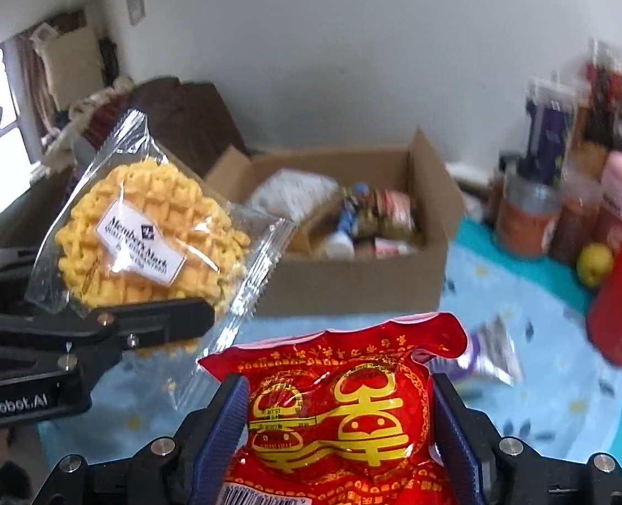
What depth does the camera see the pale packet at (x=288, y=191) at?

40.3 centimeters.

Report the depth value at the cardboard box at (x=360, y=286).

30.6 centimeters.

depth of the red packet at (x=344, y=452)

8.6 centimeters.

Please tell me the depth of the small yellow-green fruit at (x=592, y=257) as seen from the camera.

30.9 centimeters.

Is the blue flowered tablecloth at (x=555, y=396) out past 10 centimeters from the camera?

Yes.

distance camera the waffle packet at (x=151, y=241)

12.9 centimeters.

From this vantage point, how far off is the point at (x=541, y=364)?

25.4 centimeters.

